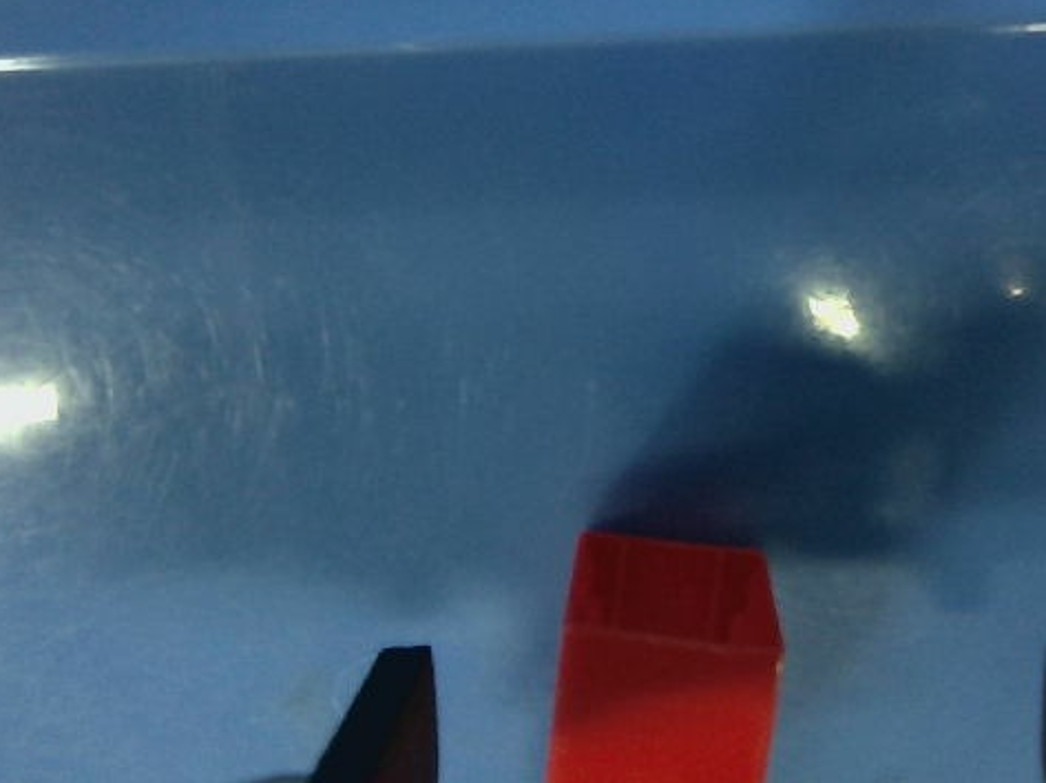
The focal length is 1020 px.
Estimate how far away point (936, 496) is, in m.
0.171
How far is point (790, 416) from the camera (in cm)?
16.8
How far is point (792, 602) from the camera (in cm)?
17.5
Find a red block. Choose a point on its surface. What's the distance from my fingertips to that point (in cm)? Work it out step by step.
Where the fingertips would meet: at (746, 661), depth ≈ 16.0 cm
Red block: at (673, 649), depth ≈ 14.4 cm
Forward = object depth - fingertip depth = 14.4 - 16.0 = -1.6 cm
Right of the fingertips ≈ -1.1 cm
Down from the fingertips ≈ -0.8 cm
Distance = sqrt(forward^2 + right^2 + down^2) = sqrt((-1.6)^2 + (-1.1)^2 + (-0.8)^2) = 2.1 cm
